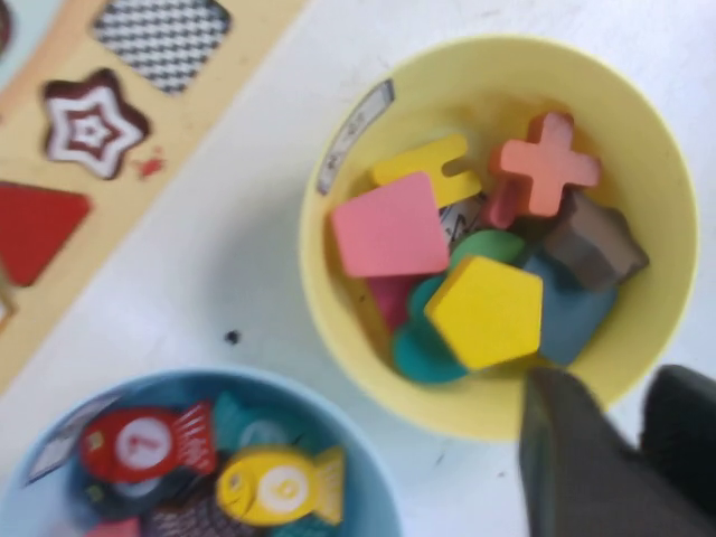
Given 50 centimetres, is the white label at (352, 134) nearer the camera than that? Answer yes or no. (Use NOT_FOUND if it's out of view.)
Yes
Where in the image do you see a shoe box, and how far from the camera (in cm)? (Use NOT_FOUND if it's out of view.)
NOT_FOUND
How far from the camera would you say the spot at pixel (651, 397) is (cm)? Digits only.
11.7
